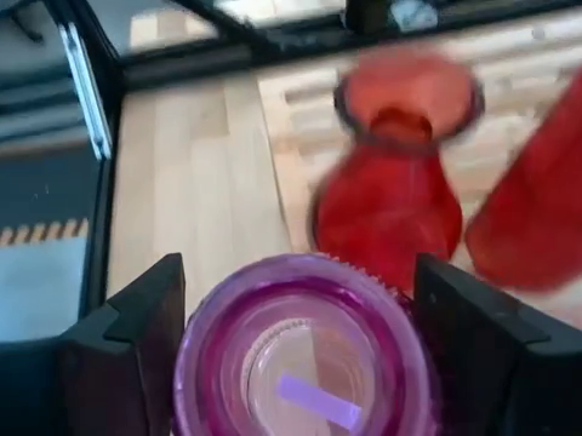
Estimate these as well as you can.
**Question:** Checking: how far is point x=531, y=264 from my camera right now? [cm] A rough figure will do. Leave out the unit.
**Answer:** 18

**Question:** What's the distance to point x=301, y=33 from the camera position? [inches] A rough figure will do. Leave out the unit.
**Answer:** 22

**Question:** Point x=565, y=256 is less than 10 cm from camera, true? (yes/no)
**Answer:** no

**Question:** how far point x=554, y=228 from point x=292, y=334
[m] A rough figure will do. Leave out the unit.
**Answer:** 0.13

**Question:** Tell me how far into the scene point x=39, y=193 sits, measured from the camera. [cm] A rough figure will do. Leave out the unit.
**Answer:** 46

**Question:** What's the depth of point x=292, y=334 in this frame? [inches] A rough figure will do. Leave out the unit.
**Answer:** 3

